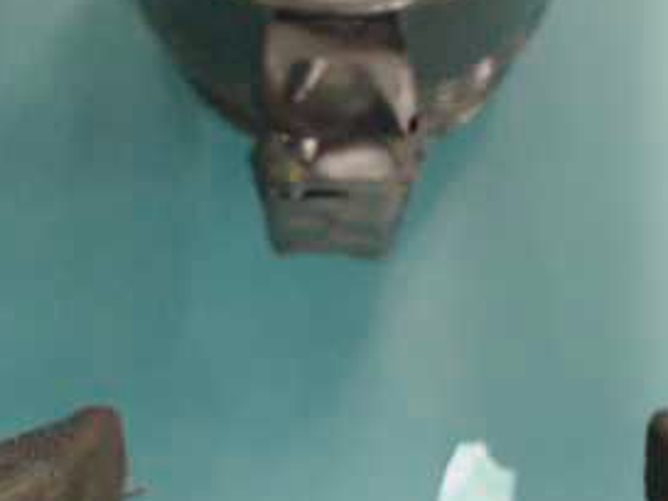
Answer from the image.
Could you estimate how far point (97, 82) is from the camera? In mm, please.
Point (97, 82) sits about 276 millimeters away.

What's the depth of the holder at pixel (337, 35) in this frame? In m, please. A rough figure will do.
0.21 meters or so.

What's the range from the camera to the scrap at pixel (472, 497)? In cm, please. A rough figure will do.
The depth is 26 centimeters.

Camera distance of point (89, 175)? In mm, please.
Around 272 millimeters.

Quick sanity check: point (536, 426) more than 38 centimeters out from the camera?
No

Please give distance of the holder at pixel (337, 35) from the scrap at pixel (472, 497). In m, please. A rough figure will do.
That's roughly 0.08 meters.

